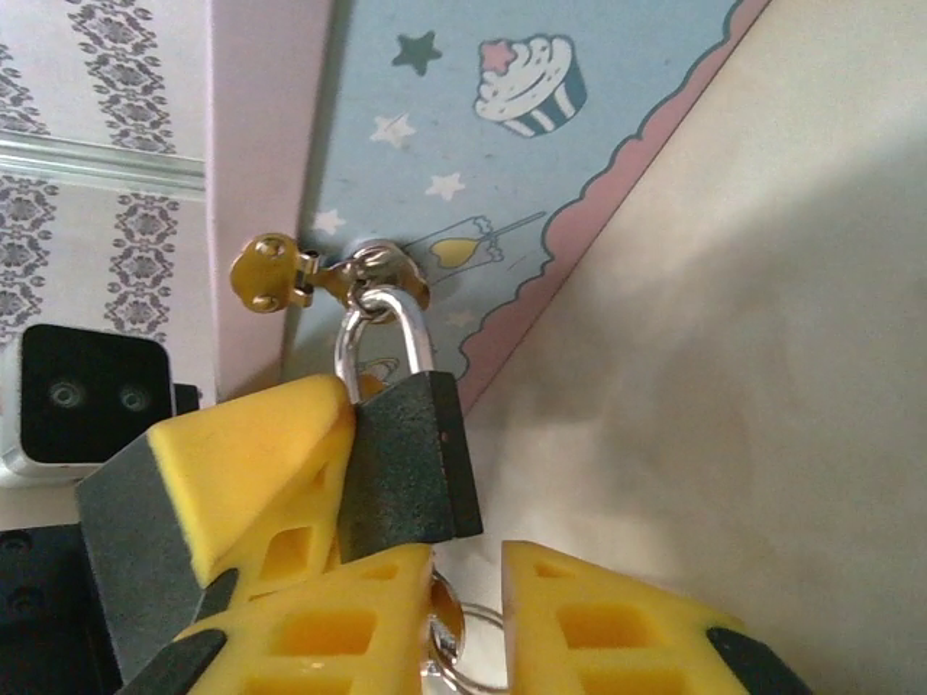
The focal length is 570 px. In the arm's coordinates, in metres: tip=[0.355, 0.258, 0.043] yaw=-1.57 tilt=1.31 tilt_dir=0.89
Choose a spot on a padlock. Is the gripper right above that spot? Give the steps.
Padlock: at (410, 488)
Going straight down, the gripper lands at: (631, 558)
Error right in the picture ≈ -0.004 m
Error up in the picture ≈ 0.013 m
Picture right, in the arm's axes = (cos(yaw), sin(yaw)) = (cos(-1.57), sin(-1.57)) = (0.001, -1.000)
Picture up, in the arm's axes = (-sin(yaw), cos(yaw)) = (1.000, 0.001)
Move = error right × picture right + error up × picture up = -0.004 × (0.001, -1.000) + 0.013 × (1.000, 0.001) = (0.013, 0.004) m
Target = tip + move = (0.355, 0.258) + (0.013, 0.004) = (0.368, 0.262) m
Distance to move = √(0.013² + 0.004²) = 0.014 m
Lined up (within 0.02 m)? 0.014 < 0.02, so yes
